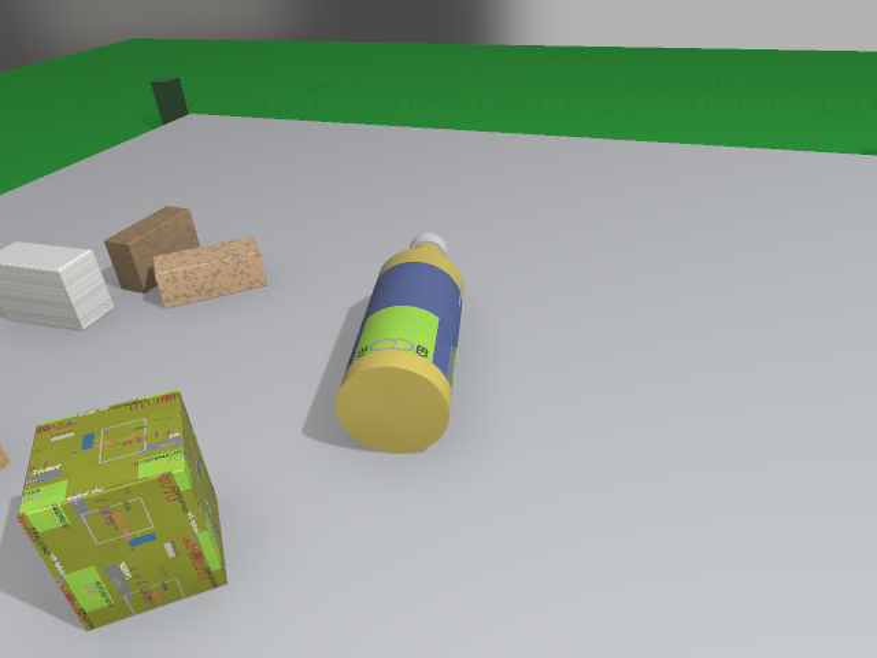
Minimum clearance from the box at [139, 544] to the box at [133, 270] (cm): 25.3 centimetres
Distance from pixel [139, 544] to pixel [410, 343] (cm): 15.9 centimetres
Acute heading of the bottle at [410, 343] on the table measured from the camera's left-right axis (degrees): 85°
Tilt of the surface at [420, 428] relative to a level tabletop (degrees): 90°
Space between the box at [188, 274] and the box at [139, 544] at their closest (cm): 22.0 centimetres
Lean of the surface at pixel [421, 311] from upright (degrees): 68°
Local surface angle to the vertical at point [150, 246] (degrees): 0°
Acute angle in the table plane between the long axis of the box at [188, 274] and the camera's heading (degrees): 69°
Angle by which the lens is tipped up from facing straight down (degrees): 56°
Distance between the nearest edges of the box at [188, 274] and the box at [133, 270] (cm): 1.0 centimetres
